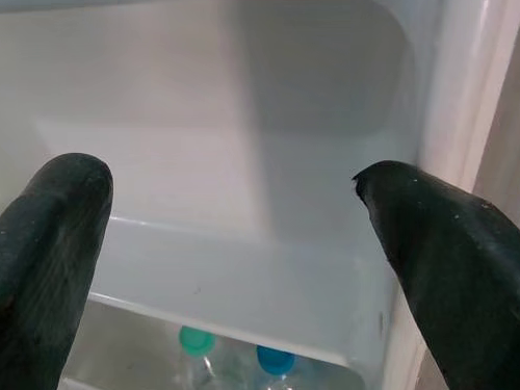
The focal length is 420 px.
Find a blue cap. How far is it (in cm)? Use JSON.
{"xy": [276, 363], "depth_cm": 34.1}
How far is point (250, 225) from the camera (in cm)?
27.6
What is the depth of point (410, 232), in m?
0.083
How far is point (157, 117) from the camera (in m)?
0.243
